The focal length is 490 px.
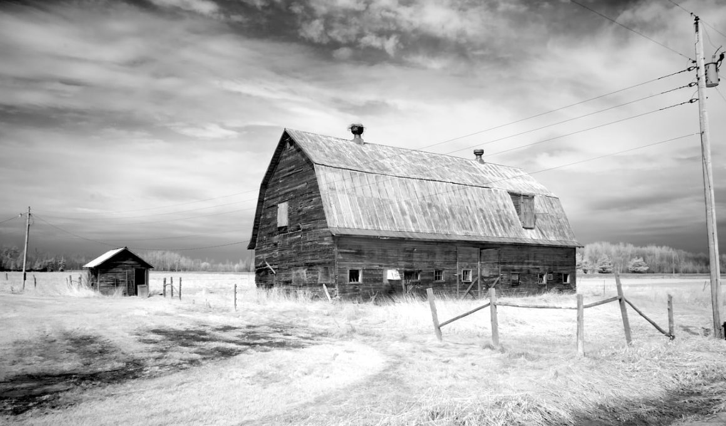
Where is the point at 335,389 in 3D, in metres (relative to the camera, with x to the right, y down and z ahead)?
(-0.44, 2.79, 7.73)

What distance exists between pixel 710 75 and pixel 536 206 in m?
17.4

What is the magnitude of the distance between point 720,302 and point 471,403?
1102 centimetres

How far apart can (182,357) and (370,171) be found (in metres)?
16.1

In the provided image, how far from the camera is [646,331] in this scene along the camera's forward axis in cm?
1479

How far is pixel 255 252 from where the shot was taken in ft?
92.3

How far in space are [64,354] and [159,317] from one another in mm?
6886

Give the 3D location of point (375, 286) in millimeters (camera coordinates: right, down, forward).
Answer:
(593, 3397, 22656)

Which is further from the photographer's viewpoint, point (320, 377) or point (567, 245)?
point (567, 245)

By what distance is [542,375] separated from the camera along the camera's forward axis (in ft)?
27.5

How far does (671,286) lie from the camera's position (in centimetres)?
4706

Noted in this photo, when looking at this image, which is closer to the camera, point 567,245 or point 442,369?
point 442,369

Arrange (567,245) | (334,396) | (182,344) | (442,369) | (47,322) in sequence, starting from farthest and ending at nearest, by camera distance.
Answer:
(567,245) > (47,322) > (182,344) > (442,369) > (334,396)

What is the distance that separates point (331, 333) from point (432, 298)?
131 inches

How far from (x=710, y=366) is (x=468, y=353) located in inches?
178

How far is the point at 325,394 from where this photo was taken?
746 cm

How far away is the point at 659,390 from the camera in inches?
313

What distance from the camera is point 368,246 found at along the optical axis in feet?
74.4

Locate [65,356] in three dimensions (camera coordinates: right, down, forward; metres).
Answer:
(-6.26, 3.02, 10.32)

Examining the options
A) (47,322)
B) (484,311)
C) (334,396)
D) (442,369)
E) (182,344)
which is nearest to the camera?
(334,396)

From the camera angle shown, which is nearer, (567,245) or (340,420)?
(340,420)

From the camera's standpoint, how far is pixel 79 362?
976 cm

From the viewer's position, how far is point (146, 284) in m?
31.9
